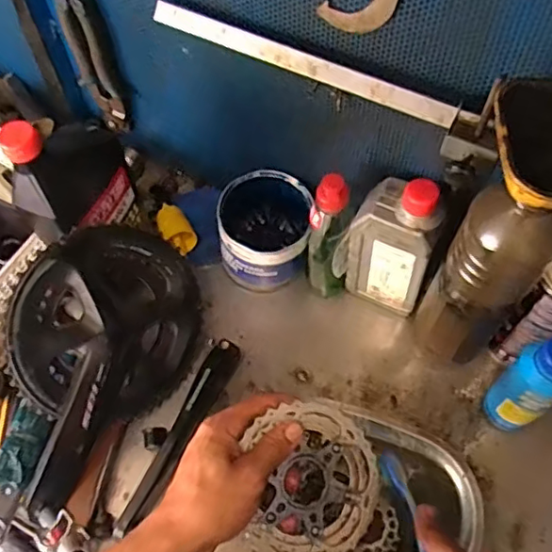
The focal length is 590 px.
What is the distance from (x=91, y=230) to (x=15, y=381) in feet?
0.493

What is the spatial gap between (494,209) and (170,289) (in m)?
0.321

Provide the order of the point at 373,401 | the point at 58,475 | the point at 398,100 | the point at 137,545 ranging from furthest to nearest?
the point at 373,401, the point at 58,475, the point at 398,100, the point at 137,545

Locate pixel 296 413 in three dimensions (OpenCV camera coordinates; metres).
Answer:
(0.016, 0.111, 0.477)

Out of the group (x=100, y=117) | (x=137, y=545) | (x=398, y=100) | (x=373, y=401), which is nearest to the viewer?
(x=137, y=545)

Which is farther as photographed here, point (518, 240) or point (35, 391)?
point (35, 391)

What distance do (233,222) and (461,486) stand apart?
14.27 inches

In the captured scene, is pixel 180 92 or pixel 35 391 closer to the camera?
pixel 35 391

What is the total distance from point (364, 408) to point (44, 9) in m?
0.524

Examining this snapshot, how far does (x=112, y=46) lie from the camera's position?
613mm

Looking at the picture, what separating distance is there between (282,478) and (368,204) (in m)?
0.256

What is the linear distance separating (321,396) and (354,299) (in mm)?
116

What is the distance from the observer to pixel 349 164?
1.890 feet

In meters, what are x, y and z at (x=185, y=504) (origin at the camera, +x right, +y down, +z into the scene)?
(-0.063, 0.159, 0.409)

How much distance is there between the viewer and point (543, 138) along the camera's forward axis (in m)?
0.393

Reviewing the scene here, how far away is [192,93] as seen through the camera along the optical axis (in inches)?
24.72

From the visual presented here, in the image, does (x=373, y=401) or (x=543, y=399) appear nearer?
(x=543, y=399)

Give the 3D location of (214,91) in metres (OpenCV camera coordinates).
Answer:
(-0.064, -0.191, 0.611)

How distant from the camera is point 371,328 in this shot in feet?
2.100

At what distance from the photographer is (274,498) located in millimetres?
457

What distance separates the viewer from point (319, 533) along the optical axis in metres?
0.464

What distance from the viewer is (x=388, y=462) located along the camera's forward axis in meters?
0.480

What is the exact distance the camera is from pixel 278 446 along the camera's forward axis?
45.1 centimetres
